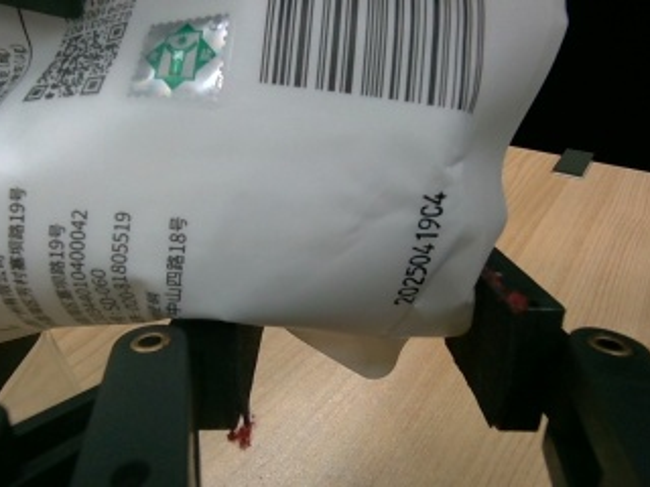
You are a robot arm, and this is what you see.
Along the viewing direction, how far away is the spot at (533,337) in millimeters?
71 mm.
Give the 3D distance separating the spot at (486,189) and the spot at (494,151). Answer in millimeters.
6 mm.
What depth would a depth sensor at the camera report for the spot at (486,189) in millimeters?
71 mm.
What depth would a depth sensor at the camera report for the spot at (263,132) in millimeters?
66 mm.
the depth at the spot at (171,465) in millimeters?
42 mm.
If I'm looking through this camera, how far away is the spot at (494,151) in millimeters?
71 mm.
